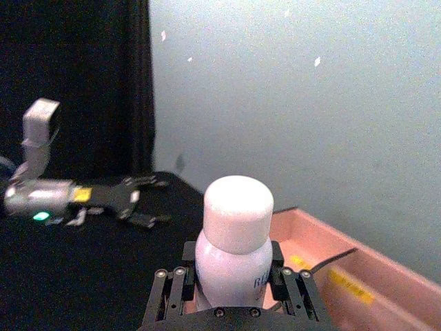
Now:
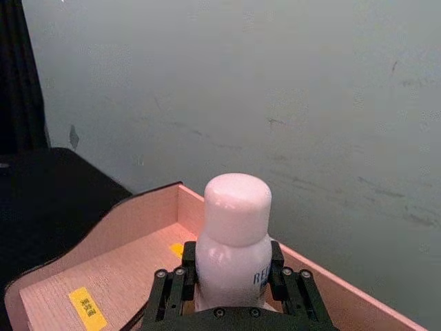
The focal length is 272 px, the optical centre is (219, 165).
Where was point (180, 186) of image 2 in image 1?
[296, 210]
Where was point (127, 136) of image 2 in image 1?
[234, 166]
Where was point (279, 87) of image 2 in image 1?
[385, 139]
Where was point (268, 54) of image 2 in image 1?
[376, 113]
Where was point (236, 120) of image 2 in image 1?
[343, 161]
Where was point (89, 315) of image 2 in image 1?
hidden
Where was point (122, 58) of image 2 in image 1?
[238, 105]
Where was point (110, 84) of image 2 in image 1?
[224, 124]
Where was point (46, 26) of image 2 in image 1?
[170, 76]
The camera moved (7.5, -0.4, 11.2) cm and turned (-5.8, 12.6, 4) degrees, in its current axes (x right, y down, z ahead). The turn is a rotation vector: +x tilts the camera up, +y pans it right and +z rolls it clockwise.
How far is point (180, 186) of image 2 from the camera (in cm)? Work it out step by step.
In image 1: (296, 210)
Lens distortion: small
Without the rotation = (296, 210) rotated by (5.8, -12.6, -4) degrees = (236, 178)
Parallax in x = 236 - 180 = 56 px
Pixels from centre = 236 - 219 = 17 px
Depth = (focal length · move right - pixels from centre · move ahead) / parallax = (272 · 7.5 - 17 · 11.2) / 56 = (2040 - 190.4) / 56 = 1849.6 / 56 = 33.0 cm
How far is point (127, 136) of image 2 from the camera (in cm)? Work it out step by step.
In image 1: (234, 166)
Lens distortion: small
Without the rotation = (234, 166) rotated by (5.8, -12.6, -4) degrees = (173, 139)
Parallax in x = 173 - 127 = 46 px
Pixels from centre = 173 - 219 = -46 px
Depth = (focal length · move right - pixels from centre · move ahead) / parallax = (272 · 7.5 - (-46) · 11.2) / 46 = (2040 - (-515.2)) / 46 = 2555.2 / 46 = 55.5 cm
